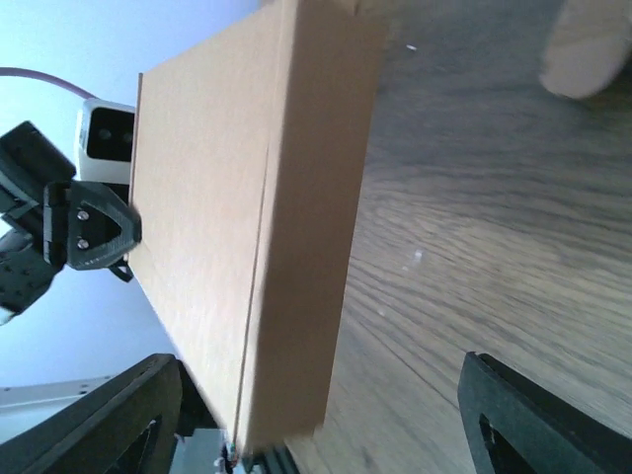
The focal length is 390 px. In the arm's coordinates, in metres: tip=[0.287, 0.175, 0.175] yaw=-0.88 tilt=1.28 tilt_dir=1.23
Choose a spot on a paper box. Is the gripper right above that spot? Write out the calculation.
Paper box: at (253, 120)
Spot straight below the gripper: right of the image
Error right in the image ≈ 0.008 m (measured parallel to the ground, though from here the point appears left of the landing spot)
Error up in the image ≈ 0.068 m
Image right, in the arm's axes = (cos(yaw), sin(yaw)) = (cos(-0.88), sin(-0.88)) = (0.637, -0.771)
Image up, in the arm's axes = (-sin(yaw), cos(yaw)) = (0.771, 0.637)
Move = error right × image right + error up × image up = 0.008 × (0.637, -0.771) + 0.068 × (0.771, 0.637) = (0.058, 0.037) m
New position = tip + move = (0.287, 0.175) + (0.058, 0.037) = (0.345, 0.212) m
Distance to move = √(0.058² + 0.037²) = 0.069 m
Lined up (within 0.02 m)? 0.069 ≥ 0.02, so no
